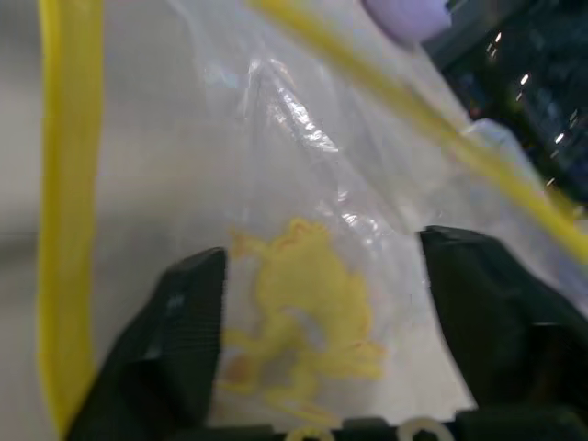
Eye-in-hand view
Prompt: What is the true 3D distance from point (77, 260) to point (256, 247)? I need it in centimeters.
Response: My estimate is 5.9 centimeters.

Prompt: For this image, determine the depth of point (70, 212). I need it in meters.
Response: 0.089 meters.

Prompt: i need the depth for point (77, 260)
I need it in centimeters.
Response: The camera is 8.5 centimeters from point (77, 260).

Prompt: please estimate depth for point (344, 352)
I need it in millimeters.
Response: Its depth is about 135 millimeters.

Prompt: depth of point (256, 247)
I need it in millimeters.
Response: Approximately 130 millimeters.

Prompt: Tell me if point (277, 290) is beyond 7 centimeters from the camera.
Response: Yes.

